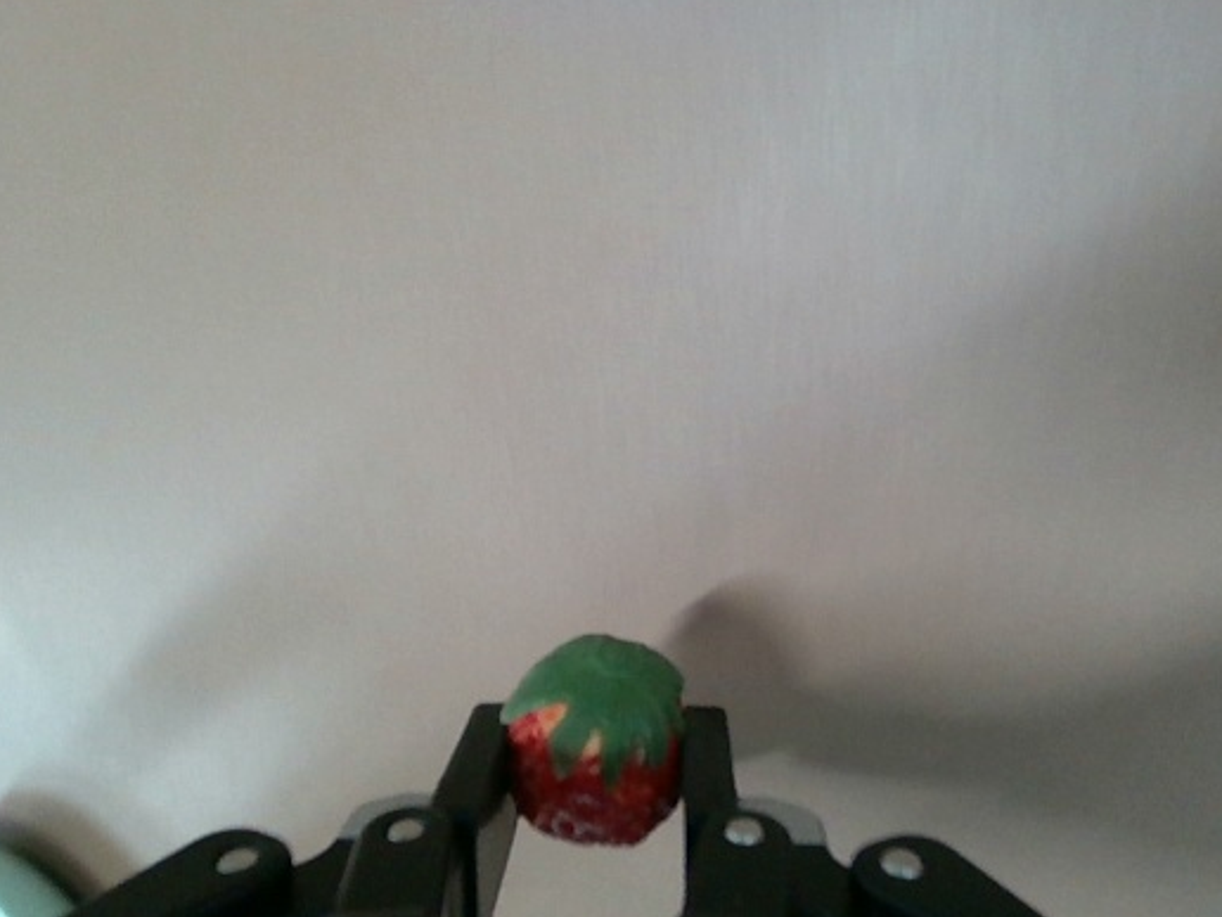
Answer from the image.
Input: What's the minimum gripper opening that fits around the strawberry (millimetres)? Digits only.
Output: 26
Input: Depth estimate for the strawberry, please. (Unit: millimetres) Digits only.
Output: 138
